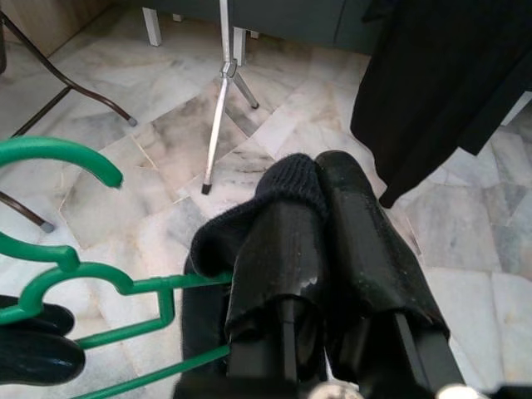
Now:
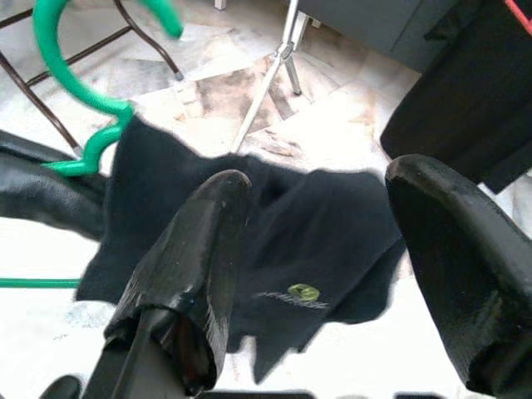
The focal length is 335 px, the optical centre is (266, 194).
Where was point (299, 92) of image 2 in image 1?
[257, 105]
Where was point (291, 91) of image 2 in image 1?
[248, 106]
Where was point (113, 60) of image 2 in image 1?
[61, 123]
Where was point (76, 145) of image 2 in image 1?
[42, 222]
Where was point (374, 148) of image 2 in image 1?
[345, 139]
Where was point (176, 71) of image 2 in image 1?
[128, 118]
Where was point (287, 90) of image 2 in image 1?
[244, 106]
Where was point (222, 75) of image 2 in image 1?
[175, 108]
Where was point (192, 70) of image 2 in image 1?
[144, 112]
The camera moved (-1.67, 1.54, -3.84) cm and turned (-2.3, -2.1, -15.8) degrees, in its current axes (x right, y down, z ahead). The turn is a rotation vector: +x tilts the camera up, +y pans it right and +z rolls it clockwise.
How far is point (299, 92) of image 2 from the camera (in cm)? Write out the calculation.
Match in image 1: (257, 105)
Lens distortion: small
Corrected for the turn = (257, 105) rotated by (2.3, 2.1, 15.8) degrees = (296, 93)
Disparity in x = 296 - 299 = -3 px, too small to triangulate
Depth: about 130.2 cm
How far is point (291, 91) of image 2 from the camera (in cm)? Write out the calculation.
Match in image 1: (248, 106)
Lens distortion: small
Corrected for the turn = (248, 106) rotated by (2.3, 2.1, 15.8) degrees = (287, 92)
Disparity in x = 287 - 291 = -4 px, too small to triangulate
Depth: about 130.8 cm
